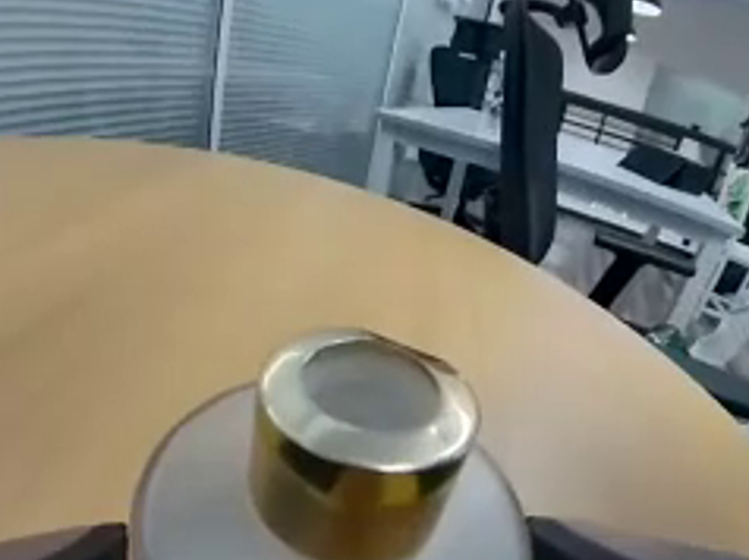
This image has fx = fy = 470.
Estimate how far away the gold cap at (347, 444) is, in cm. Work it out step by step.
Actual size: about 2.5 cm
Edges: (256, 401), (446, 492)
Size in the image = sqrt((446 - 256)^2 + (492 - 401)^2) = 211 px
Depth = focal length * actual size / size in the image = 470 * 2.5 / 211 = 5.6 cm
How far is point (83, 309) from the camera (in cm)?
23.2
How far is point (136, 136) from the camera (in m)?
0.904
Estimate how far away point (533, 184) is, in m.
0.675
